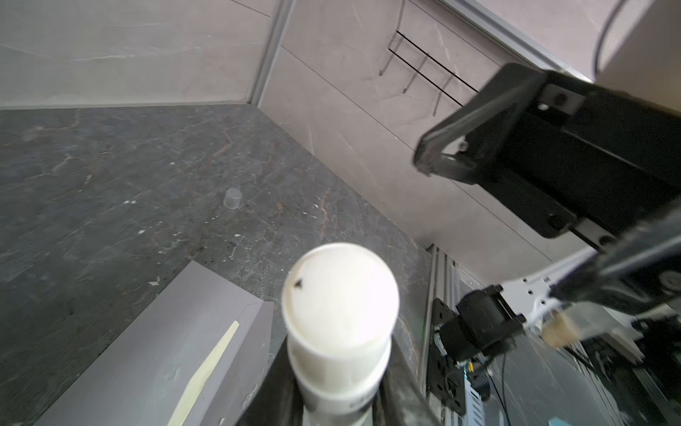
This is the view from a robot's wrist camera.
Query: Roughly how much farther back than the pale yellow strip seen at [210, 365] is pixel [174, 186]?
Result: About 13.4 cm.
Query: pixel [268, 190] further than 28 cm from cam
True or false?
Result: True.
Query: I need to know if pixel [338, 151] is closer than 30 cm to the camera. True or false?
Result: False.
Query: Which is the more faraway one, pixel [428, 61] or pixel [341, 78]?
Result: Pixel [341, 78].
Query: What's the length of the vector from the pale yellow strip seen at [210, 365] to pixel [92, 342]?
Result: About 10.8 cm.
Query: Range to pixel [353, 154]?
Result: About 74.6 cm.
